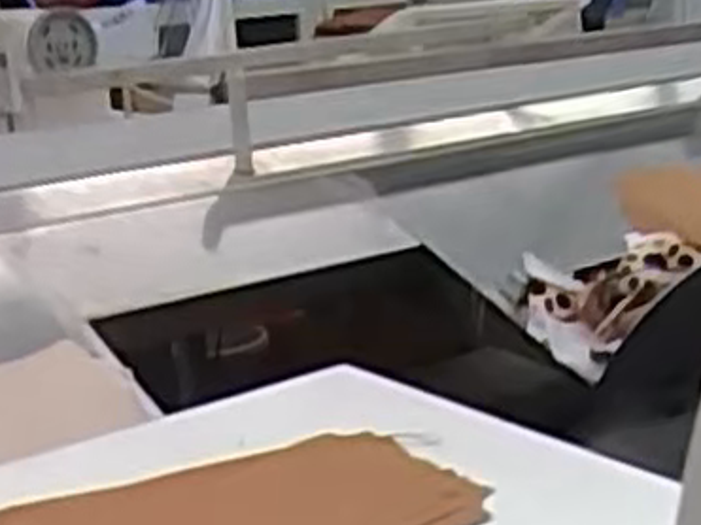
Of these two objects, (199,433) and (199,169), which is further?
(199,169)

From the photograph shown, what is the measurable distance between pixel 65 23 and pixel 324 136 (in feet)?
2.23

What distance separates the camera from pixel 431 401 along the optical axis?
2.412 ft

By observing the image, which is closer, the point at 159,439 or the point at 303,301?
the point at 159,439

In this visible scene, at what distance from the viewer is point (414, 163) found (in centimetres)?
138.7

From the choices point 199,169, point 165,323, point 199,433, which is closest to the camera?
point 199,433

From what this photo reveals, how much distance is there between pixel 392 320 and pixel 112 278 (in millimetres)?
260

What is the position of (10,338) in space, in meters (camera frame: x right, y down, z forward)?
(-0.252, 0.057, 0.957)

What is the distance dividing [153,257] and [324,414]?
1.269 ft

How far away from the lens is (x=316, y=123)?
4.379 ft

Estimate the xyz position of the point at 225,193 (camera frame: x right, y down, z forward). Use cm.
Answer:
(-11.0, -6.1, 115.8)

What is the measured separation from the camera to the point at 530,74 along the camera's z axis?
1.54 metres

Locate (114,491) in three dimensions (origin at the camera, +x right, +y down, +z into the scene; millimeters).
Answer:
(-114, 111, 619)

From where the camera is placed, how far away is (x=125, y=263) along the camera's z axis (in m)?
1.03

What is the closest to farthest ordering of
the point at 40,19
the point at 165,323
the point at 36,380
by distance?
the point at 36,380, the point at 165,323, the point at 40,19

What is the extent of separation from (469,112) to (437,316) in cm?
36.2

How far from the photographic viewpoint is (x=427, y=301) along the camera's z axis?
3.772ft

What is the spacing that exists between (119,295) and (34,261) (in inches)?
2.86

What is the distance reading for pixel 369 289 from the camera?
1.14 meters

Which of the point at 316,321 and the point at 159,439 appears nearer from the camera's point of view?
the point at 159,439

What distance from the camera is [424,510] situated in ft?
1.92

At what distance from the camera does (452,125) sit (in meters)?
1.42

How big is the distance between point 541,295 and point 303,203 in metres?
0.23
